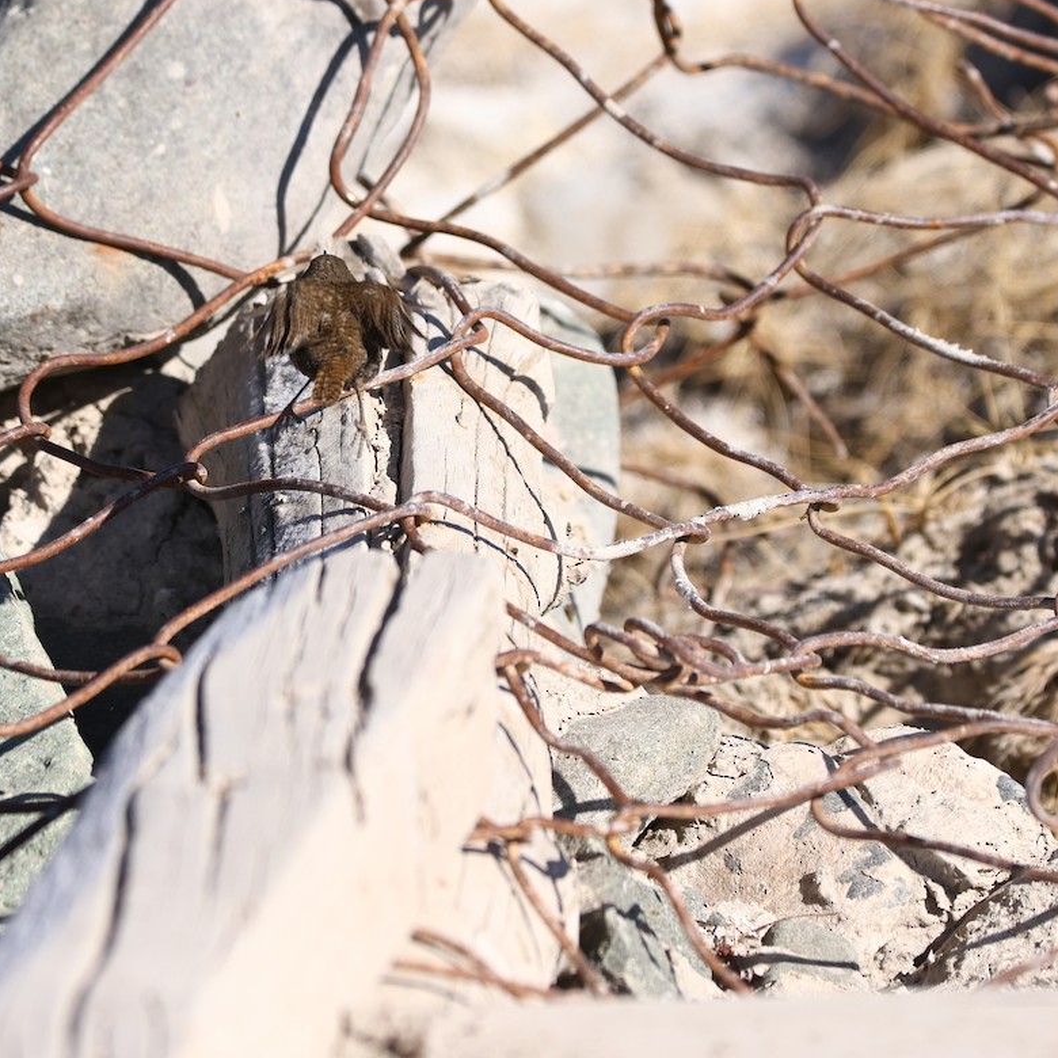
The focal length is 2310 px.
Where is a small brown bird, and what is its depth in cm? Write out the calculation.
Location: (335, 326)
Opposite edges: (265, 320), (415, 332)
Span in the image = √((415 − 265)² + (332 − 320)²) = 150 px
Actual span ≈ 7.0 cm
Distance = focal length × actual span / span in the image = 2310 × 7.0 / 150 = 107.8 cm
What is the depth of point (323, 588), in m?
0.84
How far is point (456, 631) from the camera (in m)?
0.81
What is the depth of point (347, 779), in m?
0.76
